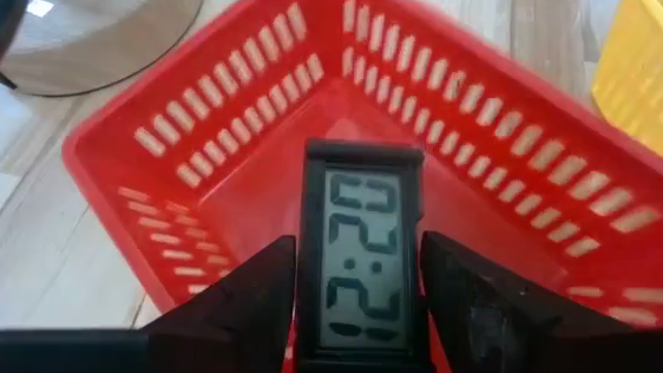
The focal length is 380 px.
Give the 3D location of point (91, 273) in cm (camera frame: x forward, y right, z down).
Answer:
(16.5, -10.5, 3.8)

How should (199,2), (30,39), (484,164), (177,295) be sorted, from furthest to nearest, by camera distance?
(199,2) > (30,39) > (484,164) > (177,295)

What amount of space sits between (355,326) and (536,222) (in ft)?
0.29

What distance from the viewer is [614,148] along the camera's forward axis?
3.92 inches

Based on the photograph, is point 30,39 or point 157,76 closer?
point 157,76

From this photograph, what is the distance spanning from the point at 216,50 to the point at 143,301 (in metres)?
0.10

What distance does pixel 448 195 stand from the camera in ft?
0.52

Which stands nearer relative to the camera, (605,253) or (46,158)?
(605,253)

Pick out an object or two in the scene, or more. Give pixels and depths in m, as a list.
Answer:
- small black digital clock (361, 202): 0.103 m

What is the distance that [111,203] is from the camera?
11.2 cm

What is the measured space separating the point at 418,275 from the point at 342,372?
0.03m

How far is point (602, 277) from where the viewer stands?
0.12 m

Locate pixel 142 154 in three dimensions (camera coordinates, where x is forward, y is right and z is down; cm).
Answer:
(13.6, -6.8, -1.2)

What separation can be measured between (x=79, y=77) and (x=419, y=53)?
0.597 ft

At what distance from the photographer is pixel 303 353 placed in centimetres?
8.9

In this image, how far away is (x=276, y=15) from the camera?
14.2 centimetres

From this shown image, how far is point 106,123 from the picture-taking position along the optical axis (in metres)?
0.12

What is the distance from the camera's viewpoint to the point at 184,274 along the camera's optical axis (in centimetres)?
11.4
